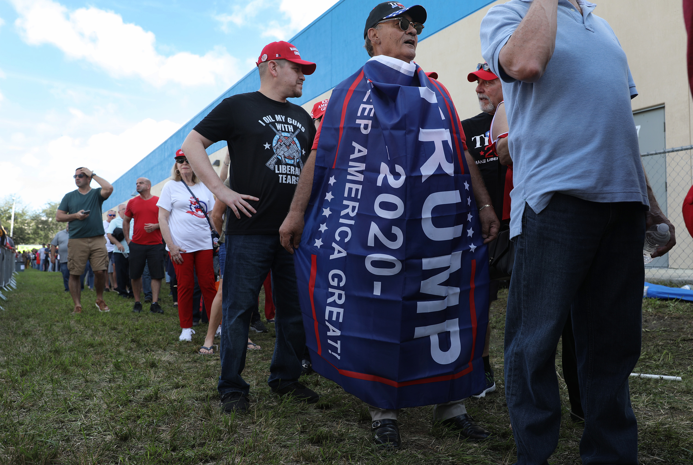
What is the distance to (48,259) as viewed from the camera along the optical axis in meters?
34.5

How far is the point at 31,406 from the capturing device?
2.75 m

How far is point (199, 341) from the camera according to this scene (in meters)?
4.96

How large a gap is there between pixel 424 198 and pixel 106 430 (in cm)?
195

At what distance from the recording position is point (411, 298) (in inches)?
84.4

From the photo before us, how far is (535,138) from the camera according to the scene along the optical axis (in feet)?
5.46

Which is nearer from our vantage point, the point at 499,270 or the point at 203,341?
the point at 499,270

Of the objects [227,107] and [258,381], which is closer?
[227,107]

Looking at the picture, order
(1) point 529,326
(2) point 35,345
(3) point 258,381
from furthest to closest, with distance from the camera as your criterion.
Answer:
(2) point 35,345 > (3) point 258,381 > (1) point 529,326

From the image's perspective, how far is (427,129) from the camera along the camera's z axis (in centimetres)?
225

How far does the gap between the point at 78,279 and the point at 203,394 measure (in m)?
5.35

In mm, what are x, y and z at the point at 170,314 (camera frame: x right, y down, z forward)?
(-2649, 1230, 7109)

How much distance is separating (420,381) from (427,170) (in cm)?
97

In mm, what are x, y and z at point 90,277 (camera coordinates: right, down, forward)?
(-7812, 1374, 14422)

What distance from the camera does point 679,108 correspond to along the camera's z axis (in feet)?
22.1

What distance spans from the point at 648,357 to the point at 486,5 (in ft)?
27.2

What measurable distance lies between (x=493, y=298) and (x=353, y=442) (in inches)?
51.5

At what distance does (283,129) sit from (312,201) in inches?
29.0

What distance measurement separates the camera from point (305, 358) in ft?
13.6

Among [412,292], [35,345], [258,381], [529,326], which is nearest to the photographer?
[529,326]

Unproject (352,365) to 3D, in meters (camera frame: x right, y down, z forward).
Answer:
(0.03, 0.62, 2.22)

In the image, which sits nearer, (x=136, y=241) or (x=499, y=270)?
(x=499, y=270)

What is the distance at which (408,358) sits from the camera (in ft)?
7.04
